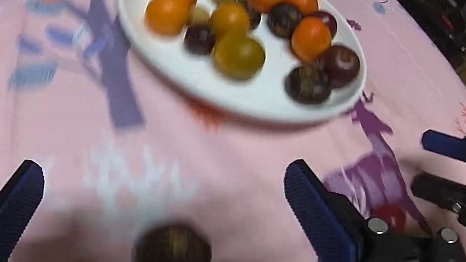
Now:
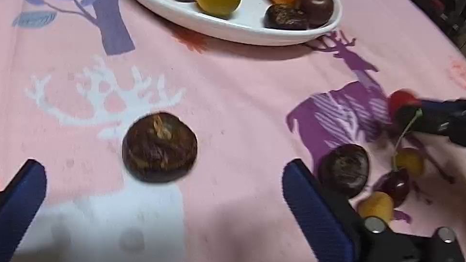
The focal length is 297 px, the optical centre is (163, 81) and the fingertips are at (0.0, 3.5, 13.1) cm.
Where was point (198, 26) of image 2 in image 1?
[216, 103]
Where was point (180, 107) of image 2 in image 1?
[195, 202]
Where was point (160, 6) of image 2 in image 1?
[173, 75]
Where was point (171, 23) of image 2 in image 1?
[185, 94]
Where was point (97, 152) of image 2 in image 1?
[106, 244]
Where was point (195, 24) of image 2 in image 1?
[213, 101]
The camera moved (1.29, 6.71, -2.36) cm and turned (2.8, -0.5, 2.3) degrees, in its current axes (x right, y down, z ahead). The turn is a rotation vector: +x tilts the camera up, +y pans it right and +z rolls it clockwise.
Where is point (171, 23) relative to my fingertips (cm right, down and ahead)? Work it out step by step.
Same point in image 1: (185, 94)
Lens distortion: small
Corrected for the turn = (185, 94) rotated by (-2.8, 0.5, -2.3) degrees = (188, 108)
Disparity in y = 108 - 23 = 85 px
Pixels from centre = 108 - 81 = 27 px
Depth = (focal length * move down - pixels from centre * move ahead) / disparity = (297 * 6.71 - 27 * (-2.36)) / 85 = (1992.87 - (-63.72)) / 85 = 2056.59 / 85 = 24.2 cm
Right of the camera = (x - centre x) * depth / focal length = (171 - 163) * 24.2 / 297 = 0.7 cm
Down from the camera = (y - centre y) * depth / focal length = (23 - 81) * 24.2 / 297 = -4.7 cm
Offset = (right, down, depth) - fingertips = (0.7, -4.7, 24.2) - (0.0, 3.5, 13.1) = (0.7, -8.2, 11.1) cm
Would closing now pinch that exact spot? no
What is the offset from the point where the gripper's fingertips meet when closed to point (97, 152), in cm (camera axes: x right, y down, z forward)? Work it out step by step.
Same point in image 1: (106, 244)
Lens distortion: too large to triangulate
Depth by eye: about 16.6 cm
Right of the camera: about -3.8 cm
Down from the camera: about 4.2 cm
Offset = (right, down, depth) - fingertips = (-3.8, 4.2, 16.6) - (0.0, 3.5, 13.1) = (-3.8, 0.7, 3.5) cm
Would closing now pinch that exact spot? no
